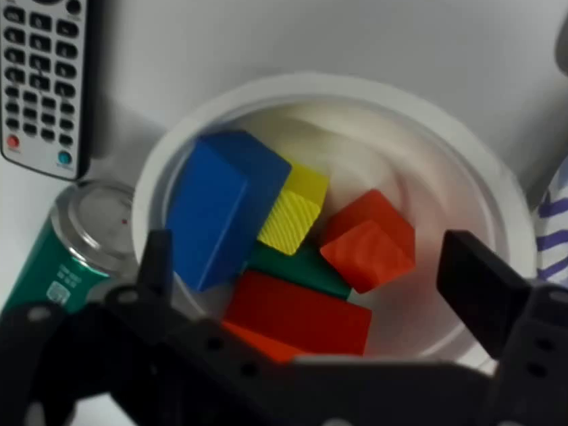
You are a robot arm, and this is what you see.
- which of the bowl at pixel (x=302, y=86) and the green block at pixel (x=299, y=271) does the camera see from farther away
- the green block
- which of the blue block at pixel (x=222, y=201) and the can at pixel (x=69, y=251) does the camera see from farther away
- the can
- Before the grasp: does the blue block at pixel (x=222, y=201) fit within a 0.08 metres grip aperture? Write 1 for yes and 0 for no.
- 1
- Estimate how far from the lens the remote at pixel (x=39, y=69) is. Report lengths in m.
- about 0.231 metres
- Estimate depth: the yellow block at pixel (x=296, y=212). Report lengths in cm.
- about 20.6 centimetres
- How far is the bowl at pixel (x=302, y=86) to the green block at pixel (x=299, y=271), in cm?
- about 8.3 centimetres
